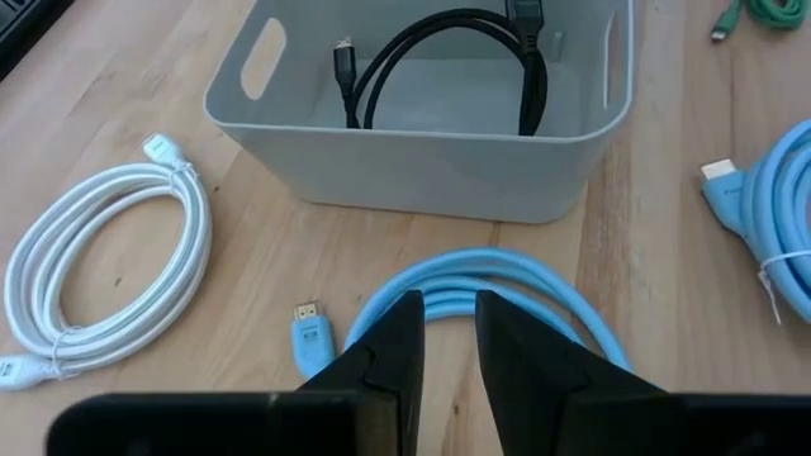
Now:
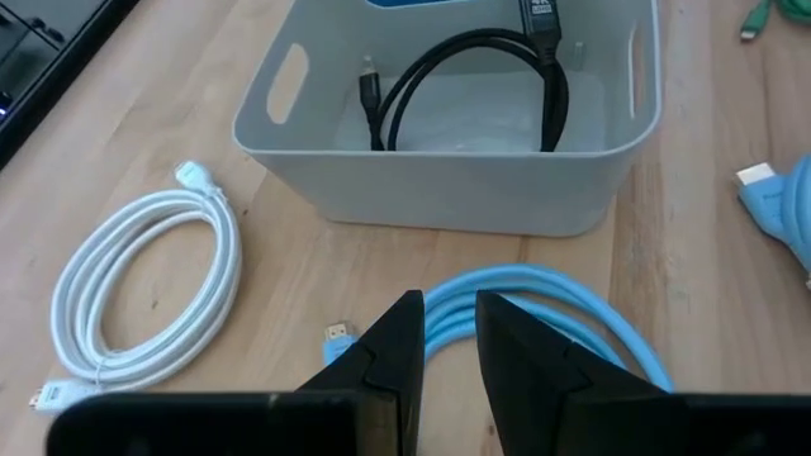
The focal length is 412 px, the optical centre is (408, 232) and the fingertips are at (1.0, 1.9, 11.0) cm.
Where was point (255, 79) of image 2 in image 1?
[229, 51]
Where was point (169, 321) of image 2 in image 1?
[132, 298]
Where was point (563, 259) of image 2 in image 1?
[533, 245]
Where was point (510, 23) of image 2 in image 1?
[492, 5]
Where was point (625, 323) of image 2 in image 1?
[590, 310]
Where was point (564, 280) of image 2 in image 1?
[534, 265]
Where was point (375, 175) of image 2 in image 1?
[350, 154]
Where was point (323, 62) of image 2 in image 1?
[301, 38]
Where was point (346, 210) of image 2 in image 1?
[320, 191]
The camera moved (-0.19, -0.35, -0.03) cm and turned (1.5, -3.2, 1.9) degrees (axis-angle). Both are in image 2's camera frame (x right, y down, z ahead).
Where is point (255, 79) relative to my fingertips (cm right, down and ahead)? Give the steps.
In image 1: (229, 51)
Lens distortion: small
With the camera's turn undone = (229, 51) rotated by (-1.5, 3.2, -1.9) degrees = (252, 73)
Shift in y = 73 - 79 = -6 px, too small to triangulate
Estimated depth: about 22.6 cm
Right of the camera: about -8.5 cm
Down from the camera: about -8.5 cm
Offset = (right, down, depth) - fingertips = (-8.5, -8.5, 22.6) - (1.0, 1.9, 11.0) = (-9.5, -10.4, 11.6) cm
Would closing now pinch that exact spot? no
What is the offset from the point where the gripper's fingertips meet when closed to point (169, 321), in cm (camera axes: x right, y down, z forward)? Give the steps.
In image 1: (132, 298)
Lens distortion: small
With the camera's turn undone = (132, 298) rotated by (-1.5, 3.2, -1.9) degrees = (165, 315)
Shift in y = 315 - 321 = -6 px, too small to triangulate
Estimated depth: about 26.6 cm
Right of the camera: about -15.6 cm
Down from the camera: about 5.8 cm
Offset = (right, down, depth) - fingertips = (-15.6, 5.8, 26.6) - (1.0, 1.9, 11.0) = (-16.6, 3.9, 15.6) cm
Would closing now pinch that exact spot? no
